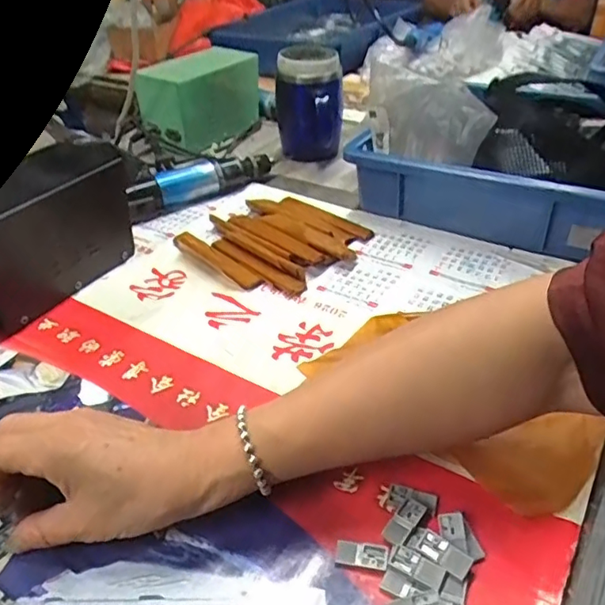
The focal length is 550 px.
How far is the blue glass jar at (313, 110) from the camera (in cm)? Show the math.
Edge pixels: (309, 43), (309, 162)
Actual size ≈ 15.8 cm
Size in pixels = 162 - 43 = 119 px
Distance = focal length · actual size / size in pixels = 550 · 15.8 / 119 = 73.0 cm
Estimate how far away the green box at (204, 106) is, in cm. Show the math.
Edge pixels: (136, 99), (259, 99)
Actual size ≈ 18.6 cm
Size in pixels = 259 - 136 = 123 px
Distance = focal length · actual size / size in pixels = 550 · 18.6 / 123 = 83.2 cm
